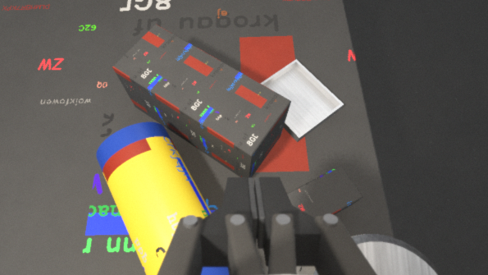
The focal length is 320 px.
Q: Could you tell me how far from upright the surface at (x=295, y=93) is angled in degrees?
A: 90 deg
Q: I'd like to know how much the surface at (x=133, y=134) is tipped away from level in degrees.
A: 12 deg
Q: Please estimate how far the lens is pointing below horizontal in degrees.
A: 66 deg
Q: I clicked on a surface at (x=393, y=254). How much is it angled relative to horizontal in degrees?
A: 0 deg
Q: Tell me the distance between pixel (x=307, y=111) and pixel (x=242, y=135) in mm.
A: 108 mm
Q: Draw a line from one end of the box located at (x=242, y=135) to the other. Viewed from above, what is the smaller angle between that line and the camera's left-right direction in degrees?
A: 34 deg
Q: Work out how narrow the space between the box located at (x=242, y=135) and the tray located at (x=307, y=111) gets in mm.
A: 9 mm
